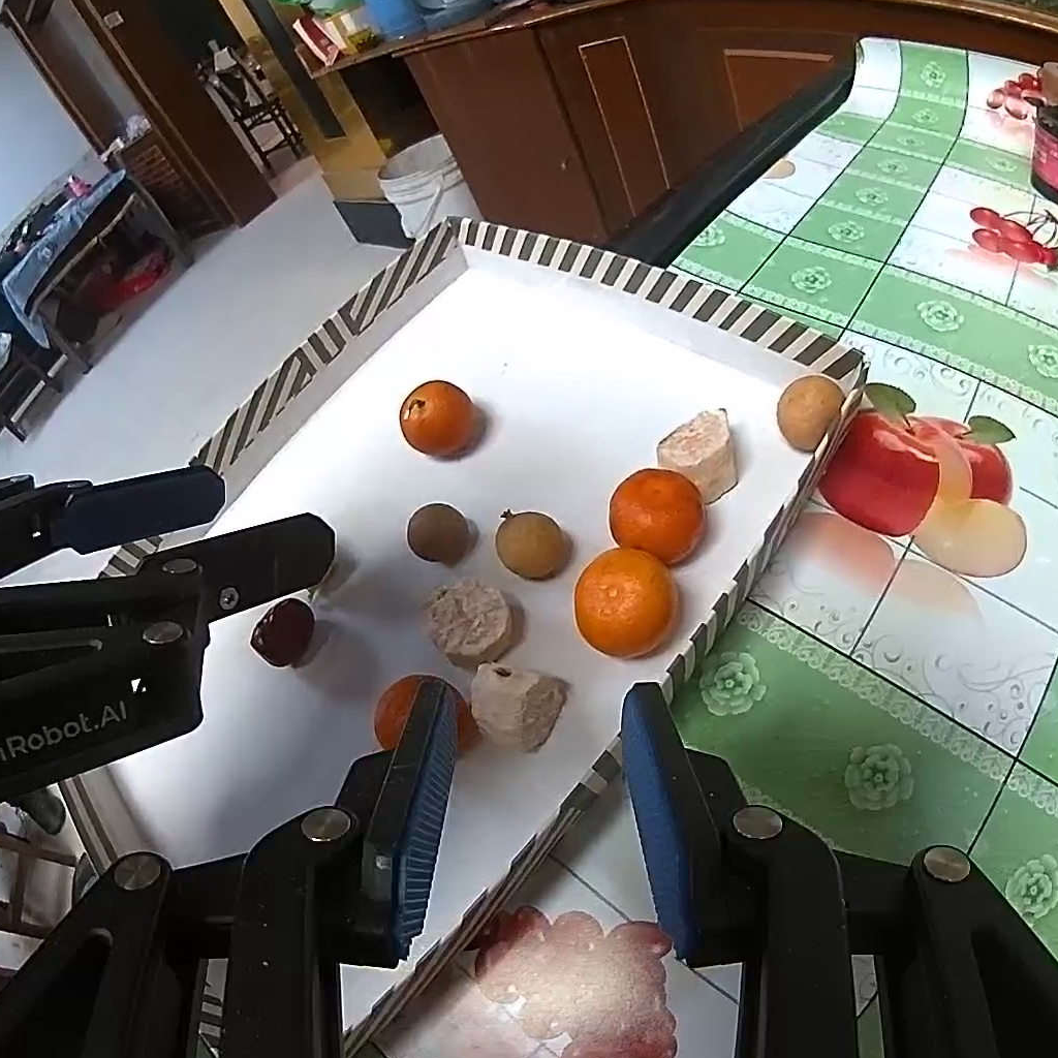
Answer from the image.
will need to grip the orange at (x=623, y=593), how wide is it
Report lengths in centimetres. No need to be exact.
~3 centimetres
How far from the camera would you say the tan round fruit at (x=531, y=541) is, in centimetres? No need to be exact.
~22 centimetres
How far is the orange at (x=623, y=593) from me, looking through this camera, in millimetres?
~188 millimetres
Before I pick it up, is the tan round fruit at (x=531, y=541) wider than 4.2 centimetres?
nope
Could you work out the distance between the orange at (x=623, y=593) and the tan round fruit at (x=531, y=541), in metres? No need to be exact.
~0.04 metres
